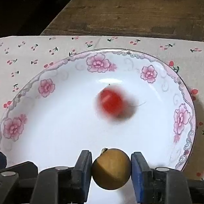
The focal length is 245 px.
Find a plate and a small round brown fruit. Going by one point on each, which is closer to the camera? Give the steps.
Plate: pixel (16, 127), depth ~ 24.2 cm
Small round brown fruit: pixel (111, 169), depth ~ 12.6 cm
Compare the depths: 12.6 < 24.2
Closer to the camera: small round brown fruit
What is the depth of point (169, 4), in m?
0.376
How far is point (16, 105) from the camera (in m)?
0.250
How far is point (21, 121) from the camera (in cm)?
24.8
